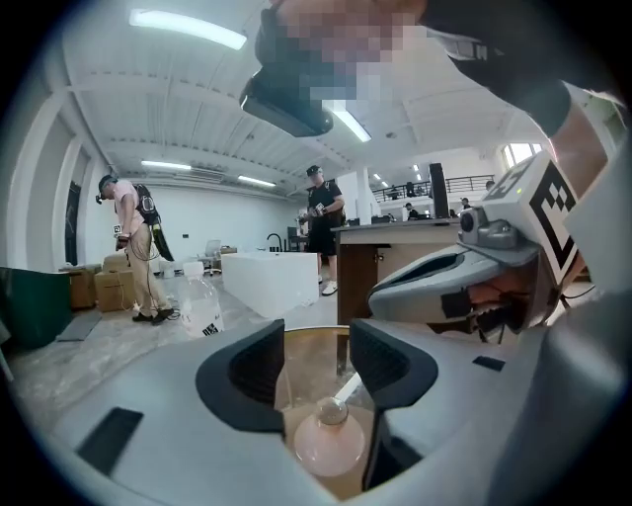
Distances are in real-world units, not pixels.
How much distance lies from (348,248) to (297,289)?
1.134m

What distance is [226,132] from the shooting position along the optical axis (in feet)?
7.715

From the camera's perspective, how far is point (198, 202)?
392.9cm

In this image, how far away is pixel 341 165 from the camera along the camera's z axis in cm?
380.5

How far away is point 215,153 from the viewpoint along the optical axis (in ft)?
9.647

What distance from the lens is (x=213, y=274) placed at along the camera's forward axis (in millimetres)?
3618

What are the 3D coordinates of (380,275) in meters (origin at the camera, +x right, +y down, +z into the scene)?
(0.448, 0.170, 0.996)

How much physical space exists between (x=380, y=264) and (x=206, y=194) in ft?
17.903

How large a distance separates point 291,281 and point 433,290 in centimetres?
156.7

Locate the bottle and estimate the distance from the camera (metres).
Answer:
[202, 306], 0.182 metres

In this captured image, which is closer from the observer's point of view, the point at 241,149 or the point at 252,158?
the point at 241,149

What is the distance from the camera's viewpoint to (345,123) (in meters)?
2.027

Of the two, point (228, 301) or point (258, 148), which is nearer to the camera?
point (228, 301)

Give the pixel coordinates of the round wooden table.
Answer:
[308, 349]

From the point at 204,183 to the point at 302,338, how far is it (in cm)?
531.0

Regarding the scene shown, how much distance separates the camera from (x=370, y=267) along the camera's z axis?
89.7 cm

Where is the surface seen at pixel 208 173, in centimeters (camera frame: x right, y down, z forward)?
(-315.7, -227.2, 352.7)

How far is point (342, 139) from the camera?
2978 mm

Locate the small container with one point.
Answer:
[329, 435]

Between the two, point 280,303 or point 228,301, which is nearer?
point 280,303
